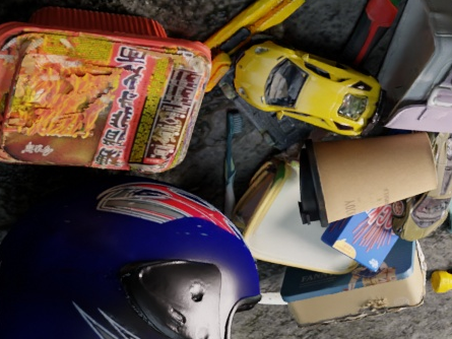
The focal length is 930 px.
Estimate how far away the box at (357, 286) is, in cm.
114.2
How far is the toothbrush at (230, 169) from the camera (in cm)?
101.9
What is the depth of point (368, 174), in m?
0.911
